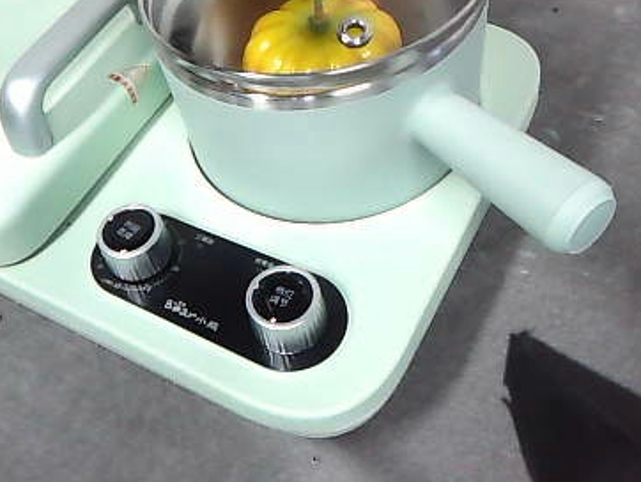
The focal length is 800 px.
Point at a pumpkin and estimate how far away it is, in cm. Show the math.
Location: (310, 43)
Endpoints: (245, 46), (394, 18)
Size in the image = √((394 - 245)² + (46 - 18)²) = 152 px
True size ≈ 7.3 cm
Distance from the camera = focal length × true size / size in the image = 800 × 7.3 / 152 = 38.4 cm
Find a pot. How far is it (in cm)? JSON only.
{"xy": [335, 147], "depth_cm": 34.3}
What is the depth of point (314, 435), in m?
0.33
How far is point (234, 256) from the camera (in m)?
0.38
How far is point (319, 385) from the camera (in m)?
0.33
